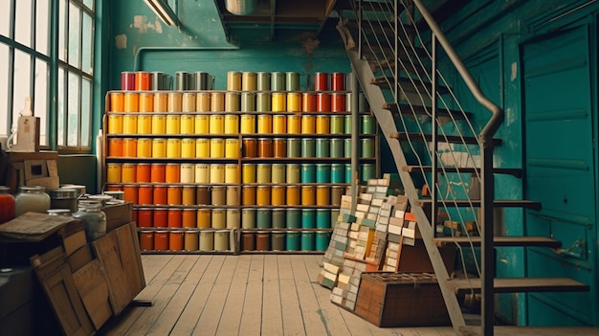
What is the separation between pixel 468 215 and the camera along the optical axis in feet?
15.8

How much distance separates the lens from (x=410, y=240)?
4.18m

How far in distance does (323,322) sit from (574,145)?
2.25 metres

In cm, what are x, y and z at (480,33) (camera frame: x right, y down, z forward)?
(176, -131, 457)

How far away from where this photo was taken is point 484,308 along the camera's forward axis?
2.42 metres

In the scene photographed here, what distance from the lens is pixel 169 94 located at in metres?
6.62

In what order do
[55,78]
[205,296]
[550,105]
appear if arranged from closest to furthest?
[550,105], [205,296], [55,78]

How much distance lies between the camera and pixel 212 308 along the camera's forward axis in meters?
4.09

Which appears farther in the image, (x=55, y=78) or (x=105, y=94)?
(x=105, y=94)

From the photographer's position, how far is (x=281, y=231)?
6.55m

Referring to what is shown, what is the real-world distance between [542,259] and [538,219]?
0.30 m

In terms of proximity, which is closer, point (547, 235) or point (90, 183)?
point (547, 235)

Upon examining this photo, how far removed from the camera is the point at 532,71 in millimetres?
3723

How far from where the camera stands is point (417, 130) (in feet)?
22.1

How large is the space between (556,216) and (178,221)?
15.4 feet

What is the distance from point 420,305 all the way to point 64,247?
2.63 meters

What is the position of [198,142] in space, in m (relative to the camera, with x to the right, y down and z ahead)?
(-1.41, -0.36, 6.58)

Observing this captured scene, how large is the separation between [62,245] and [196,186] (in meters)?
3.58

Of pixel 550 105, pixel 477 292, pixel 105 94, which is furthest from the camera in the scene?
pixel 105 94

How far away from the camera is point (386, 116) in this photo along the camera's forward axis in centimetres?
390

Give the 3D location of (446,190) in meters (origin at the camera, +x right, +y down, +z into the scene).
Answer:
(1.63, 0.25, 5.24)

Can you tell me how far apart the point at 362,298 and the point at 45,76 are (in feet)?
14.6

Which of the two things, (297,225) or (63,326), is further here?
(297,225)
